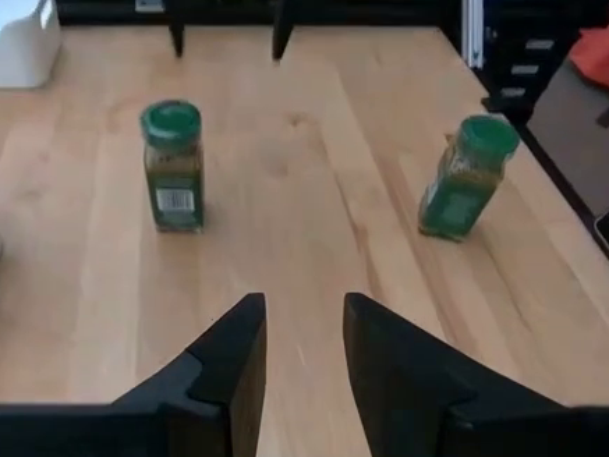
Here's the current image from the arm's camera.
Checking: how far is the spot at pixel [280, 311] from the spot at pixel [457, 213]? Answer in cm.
17.3 cm.
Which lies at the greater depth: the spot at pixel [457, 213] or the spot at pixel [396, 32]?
The spot at pixel [396, 32].
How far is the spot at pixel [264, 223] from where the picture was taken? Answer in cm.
40.9 cm.
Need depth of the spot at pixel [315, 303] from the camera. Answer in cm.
36.2 cm.
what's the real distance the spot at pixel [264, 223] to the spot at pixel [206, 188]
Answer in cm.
6.8 cm.
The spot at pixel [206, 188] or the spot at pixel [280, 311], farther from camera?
The spot at pixel [206, 188].
